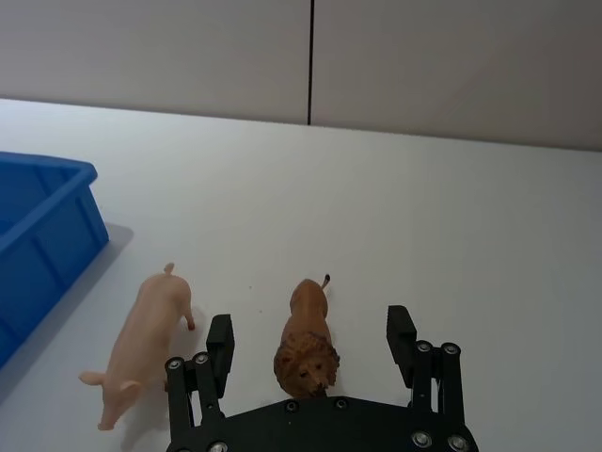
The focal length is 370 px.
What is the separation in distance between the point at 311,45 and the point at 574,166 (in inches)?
13.50

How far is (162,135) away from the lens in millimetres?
476

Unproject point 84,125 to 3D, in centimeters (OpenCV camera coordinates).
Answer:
(-29.0, -13.6, 49.5)

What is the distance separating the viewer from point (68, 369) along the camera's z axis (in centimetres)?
23.2

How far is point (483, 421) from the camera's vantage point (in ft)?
0.69

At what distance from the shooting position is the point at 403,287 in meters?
0.29

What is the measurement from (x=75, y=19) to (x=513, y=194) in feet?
1.87

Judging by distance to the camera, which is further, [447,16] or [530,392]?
[447,16]

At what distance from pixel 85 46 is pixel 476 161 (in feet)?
1.73

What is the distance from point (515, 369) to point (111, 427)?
0.24 metres

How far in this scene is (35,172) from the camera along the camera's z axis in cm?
29.2

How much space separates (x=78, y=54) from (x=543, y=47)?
57.8 centimetres

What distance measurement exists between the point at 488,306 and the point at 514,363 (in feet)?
0.15

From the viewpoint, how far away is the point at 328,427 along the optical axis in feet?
0.34

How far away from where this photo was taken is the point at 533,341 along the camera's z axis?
9.89 inches

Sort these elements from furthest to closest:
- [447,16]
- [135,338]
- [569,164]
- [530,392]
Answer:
1. [569,164]
2. [447,16]
3. [530,392]
4. [135,338]

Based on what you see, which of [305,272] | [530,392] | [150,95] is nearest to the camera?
[530,392]

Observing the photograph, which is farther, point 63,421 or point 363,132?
point 363,132

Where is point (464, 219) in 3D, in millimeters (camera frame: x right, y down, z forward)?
(158, -6, 353)

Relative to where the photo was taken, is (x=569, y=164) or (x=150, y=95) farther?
(x=150, y=95)

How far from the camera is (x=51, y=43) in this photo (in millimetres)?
498

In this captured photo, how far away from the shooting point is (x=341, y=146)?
462 mm

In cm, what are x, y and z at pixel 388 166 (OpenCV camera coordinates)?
(10.3, -6.9, 42.7)
